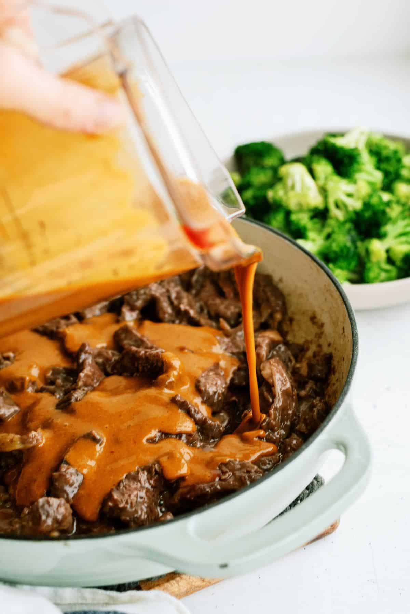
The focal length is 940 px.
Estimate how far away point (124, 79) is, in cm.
55.4
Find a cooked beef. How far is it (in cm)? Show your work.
Position in the image: (217, 486)
Edges: (171, 504), (257, 466)
Size in the image = √((257 - 171)² + (504 - 466)²) = 94 px
Actual size ≈ 6.4 cm
Depth = focal length × actual size / size in the image = 940 × 6.4 / 94 = 64.0 cm
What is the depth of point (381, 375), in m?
0.846
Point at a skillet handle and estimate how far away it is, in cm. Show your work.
Position in the image: (277, 530)
Edges: (177, 569), (369, 460)
Size in the image = √((369 - 177)² + (569 - 460)²) = 221 px
Actual size ≈ 13.1 cm
Depth = focal length × actual size / size in the image = 940 × 13.1 / 221 = 55.7 cm
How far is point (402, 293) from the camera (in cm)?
86.0
